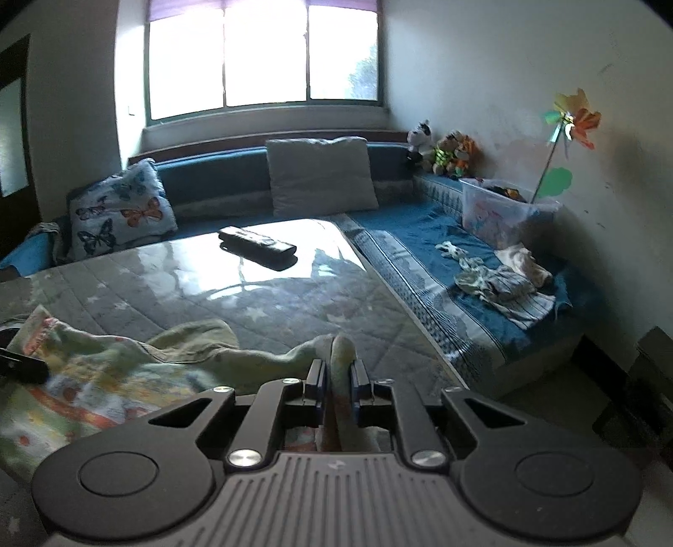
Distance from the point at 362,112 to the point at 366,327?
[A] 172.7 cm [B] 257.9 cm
B
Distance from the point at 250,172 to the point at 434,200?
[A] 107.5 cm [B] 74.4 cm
A
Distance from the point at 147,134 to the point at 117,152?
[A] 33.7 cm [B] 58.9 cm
B
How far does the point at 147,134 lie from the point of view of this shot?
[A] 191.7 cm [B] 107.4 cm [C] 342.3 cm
A
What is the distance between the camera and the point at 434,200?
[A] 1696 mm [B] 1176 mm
A
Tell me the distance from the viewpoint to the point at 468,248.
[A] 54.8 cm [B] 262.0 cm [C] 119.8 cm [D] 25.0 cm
C
